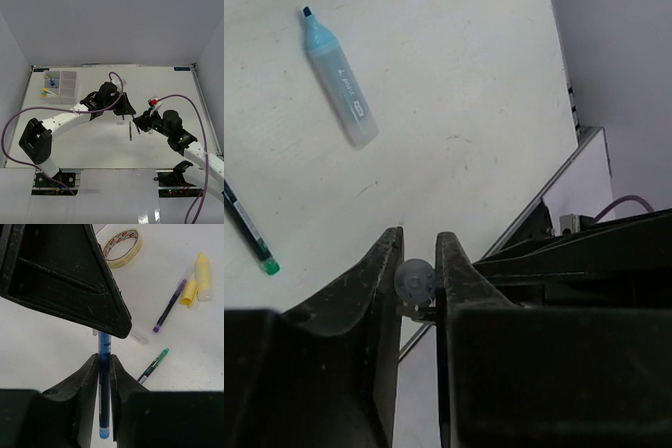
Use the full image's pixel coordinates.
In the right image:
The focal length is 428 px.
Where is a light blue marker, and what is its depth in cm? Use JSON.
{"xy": [339, 80], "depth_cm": 30.6}
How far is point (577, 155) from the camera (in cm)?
61.3
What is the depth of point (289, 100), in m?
0.293
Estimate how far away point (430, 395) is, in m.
0.439
